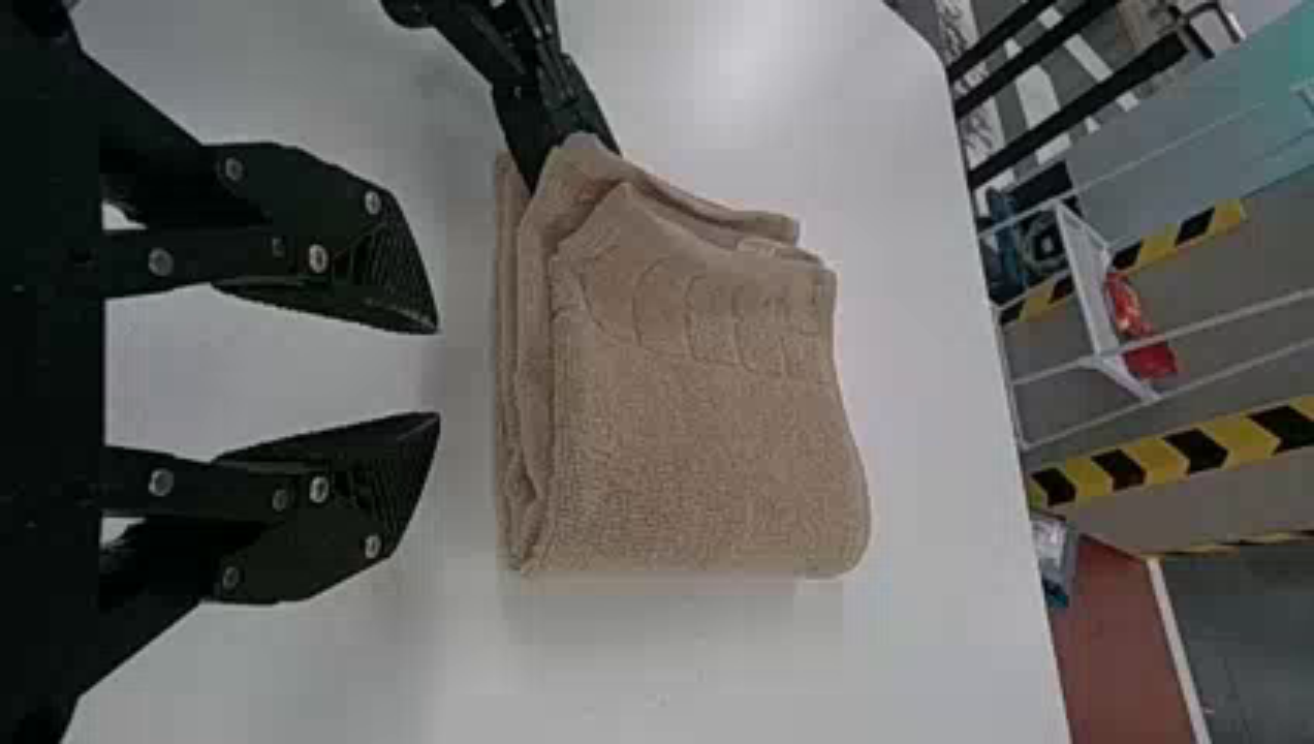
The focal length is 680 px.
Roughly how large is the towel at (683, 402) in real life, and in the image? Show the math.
Physical size ~ 17.6 cm
Endpoints: (683, 193), (683, 568)
Apparent size = 568 - 193 = 375 px
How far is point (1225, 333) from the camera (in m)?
1.77
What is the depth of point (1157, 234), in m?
2.01
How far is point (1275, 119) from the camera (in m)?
1.85
